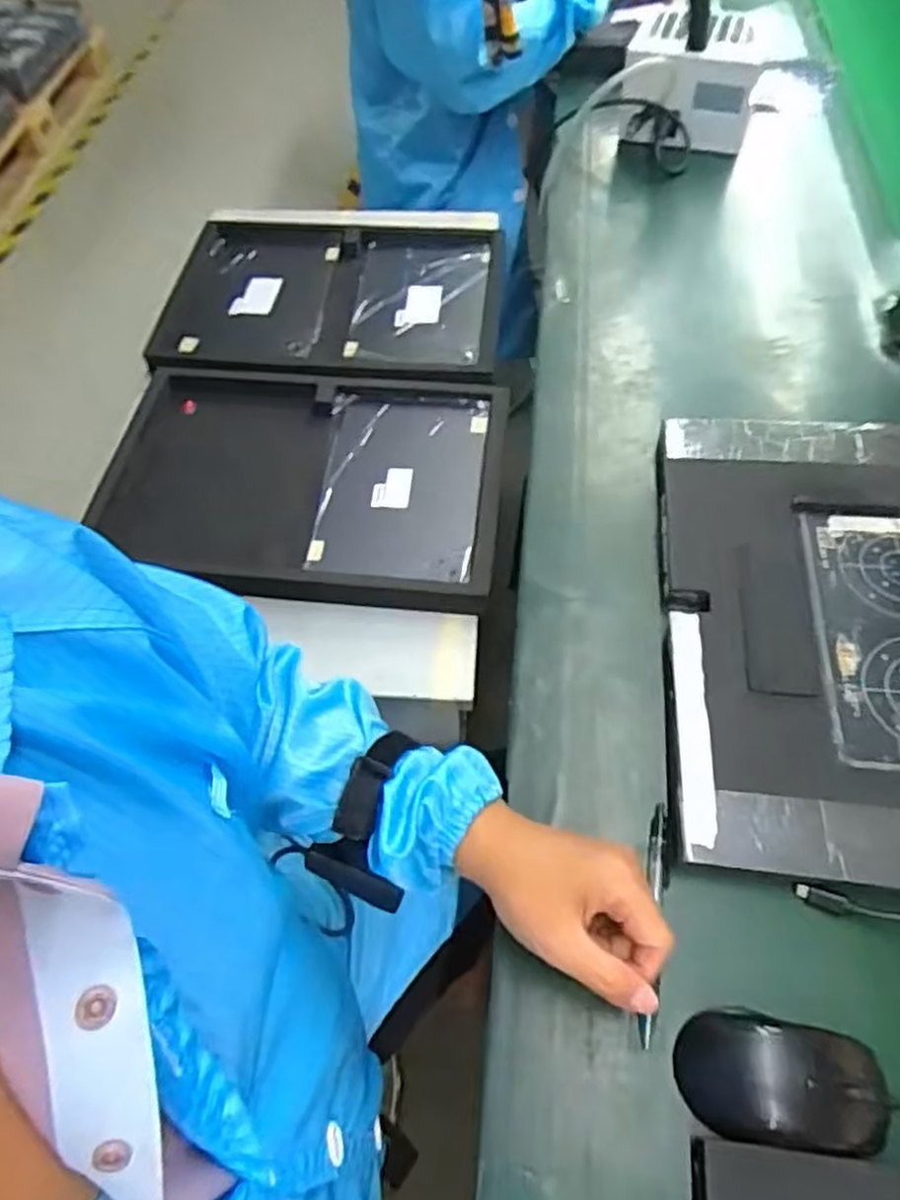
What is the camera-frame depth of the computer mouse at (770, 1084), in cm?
41.3
